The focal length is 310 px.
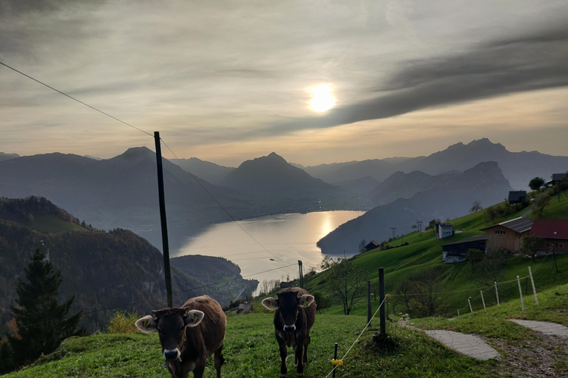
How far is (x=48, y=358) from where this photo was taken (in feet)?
59.0

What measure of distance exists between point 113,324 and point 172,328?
57629mm

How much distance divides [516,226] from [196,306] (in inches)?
3527

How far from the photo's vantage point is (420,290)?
5625 cm

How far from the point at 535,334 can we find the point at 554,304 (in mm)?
7974

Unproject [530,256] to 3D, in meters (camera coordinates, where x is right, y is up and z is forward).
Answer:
(49.84, -13.68, 63.47)

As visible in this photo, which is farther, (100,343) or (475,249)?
(475,249)

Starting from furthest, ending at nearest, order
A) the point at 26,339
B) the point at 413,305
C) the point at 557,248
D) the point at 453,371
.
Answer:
the point at 557,248, the point at 413,305, the point at 26,339, the point at 453,371

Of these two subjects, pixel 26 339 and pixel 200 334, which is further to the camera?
pixel 26 339

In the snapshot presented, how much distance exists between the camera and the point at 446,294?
5838cm

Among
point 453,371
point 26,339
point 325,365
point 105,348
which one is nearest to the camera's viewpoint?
point 453,371

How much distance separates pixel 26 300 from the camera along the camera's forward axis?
4478cm

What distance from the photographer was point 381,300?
489 inches

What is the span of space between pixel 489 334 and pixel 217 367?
1114 cm

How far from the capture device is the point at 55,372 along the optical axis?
540 inches

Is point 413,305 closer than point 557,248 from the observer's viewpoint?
Yes

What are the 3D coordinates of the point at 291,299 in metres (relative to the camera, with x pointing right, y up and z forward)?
(0.23, -3.63, 10.30)

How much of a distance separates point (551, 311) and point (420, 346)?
38.7 ft

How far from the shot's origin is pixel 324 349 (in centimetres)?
1355

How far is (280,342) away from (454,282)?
67.1 meters

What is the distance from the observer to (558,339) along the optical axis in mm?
12102

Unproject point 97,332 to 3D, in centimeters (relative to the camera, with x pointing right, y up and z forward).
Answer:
(-1610, -1240, 2708)

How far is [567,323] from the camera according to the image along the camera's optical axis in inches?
558
